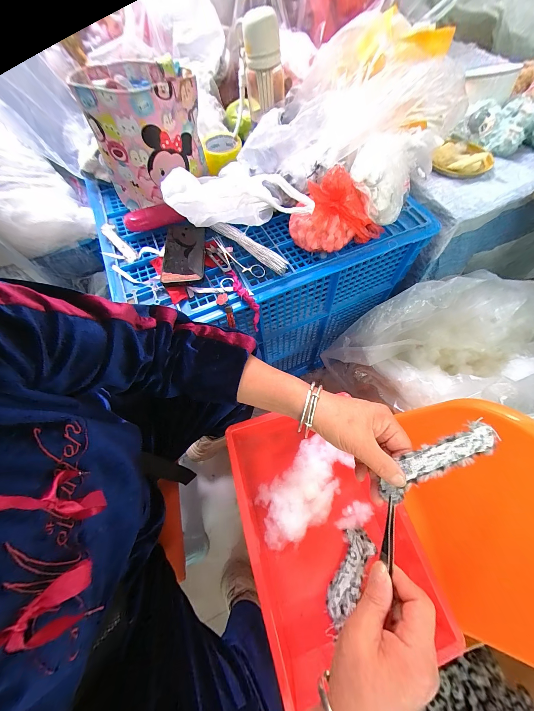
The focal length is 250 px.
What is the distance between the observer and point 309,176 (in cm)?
45.5

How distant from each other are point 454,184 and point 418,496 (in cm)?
64.5

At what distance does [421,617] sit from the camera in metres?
0.211

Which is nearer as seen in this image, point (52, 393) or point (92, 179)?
point (52, 393)

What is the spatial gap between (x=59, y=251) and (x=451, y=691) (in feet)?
4.809

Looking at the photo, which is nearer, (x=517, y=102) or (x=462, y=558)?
(x=462, y=558)

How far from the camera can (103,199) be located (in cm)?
58.5

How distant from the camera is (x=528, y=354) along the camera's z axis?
0.590m

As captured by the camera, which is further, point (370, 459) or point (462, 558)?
point (462, 558)

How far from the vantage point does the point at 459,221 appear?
1.655 feet

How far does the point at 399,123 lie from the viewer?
0.416 meters

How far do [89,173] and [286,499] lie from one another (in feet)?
2.645

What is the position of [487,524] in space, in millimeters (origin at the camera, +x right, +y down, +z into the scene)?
(304, 233, 338)

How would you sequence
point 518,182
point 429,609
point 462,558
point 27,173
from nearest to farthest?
point 429,609 < point 462,558 < point 518,182 < point 27,173

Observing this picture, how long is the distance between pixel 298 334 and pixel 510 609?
0.540 meters

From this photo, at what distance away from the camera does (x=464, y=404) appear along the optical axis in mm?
335

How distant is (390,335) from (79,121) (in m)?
0.864

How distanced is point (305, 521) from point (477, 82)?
985mm

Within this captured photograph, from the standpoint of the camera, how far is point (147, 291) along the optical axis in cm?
45.6

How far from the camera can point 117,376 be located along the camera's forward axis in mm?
278

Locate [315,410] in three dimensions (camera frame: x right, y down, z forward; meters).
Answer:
(0.055, 0.062, 0.277)

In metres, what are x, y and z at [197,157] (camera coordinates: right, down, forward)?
(-0.150, -0.431, 0.534)

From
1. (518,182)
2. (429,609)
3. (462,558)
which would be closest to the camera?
(429,609)
